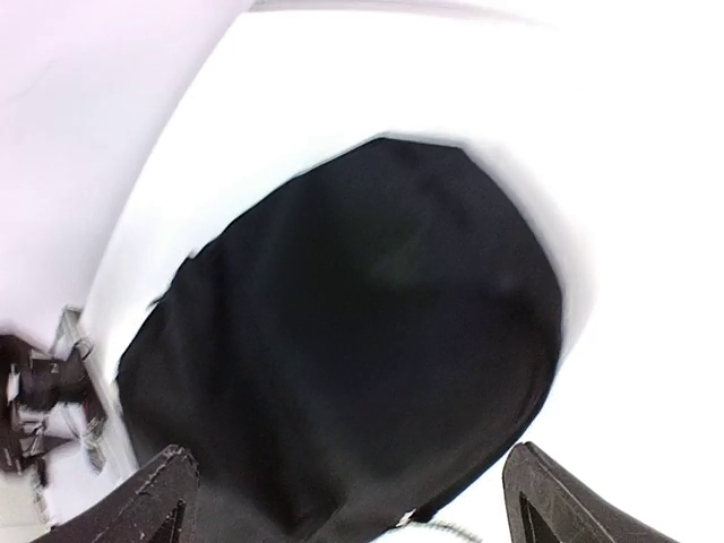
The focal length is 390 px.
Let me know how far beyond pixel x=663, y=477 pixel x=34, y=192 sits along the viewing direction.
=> 32.8 cm
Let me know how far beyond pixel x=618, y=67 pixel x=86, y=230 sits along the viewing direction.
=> 37.1 cm
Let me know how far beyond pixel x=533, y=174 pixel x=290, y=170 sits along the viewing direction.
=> 13.7 cm
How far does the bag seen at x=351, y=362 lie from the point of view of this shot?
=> 25.3 cm
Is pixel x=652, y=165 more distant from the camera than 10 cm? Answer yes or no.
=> yes
